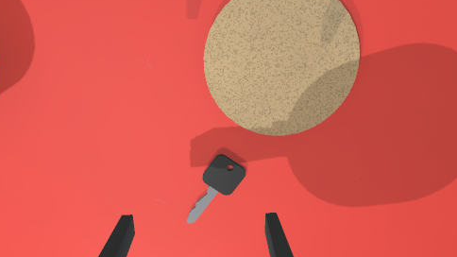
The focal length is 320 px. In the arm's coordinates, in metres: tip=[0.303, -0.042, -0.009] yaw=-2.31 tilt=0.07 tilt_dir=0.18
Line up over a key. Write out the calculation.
Key: at (218, 182)
Spot straight below the gripper: (208, 173)
Gap right in the picture ≈ 0.006 m
Gap up in the picture ≈ -0.007 m
Picture right, in the arm's axes = (cos(yaw), sin(yaw)) = (cos(-2.31), sin(-2.31)) = (-0.674, -0.739)
Picture up, in the arm's axes = (-sin(yaw), cos(yaw)) = (0.739, -0.674)
Move = gap right * picture right + gap up * picture up = 0.006 * (-0.674, -0.739) + (-0.007) * (0.739, -0.674) = (-0.009, 0.000) m
Goal = tip + move = (0.303, -0.042) + (-0.009, 0.000) = (0.294, -0.042) m
Length of the move = sqrt((-0.009)^2 + 0.000^2) = 0.009 m
Lined up to begin with (within 0.02 m)? 0.009 < 0.02, so yes
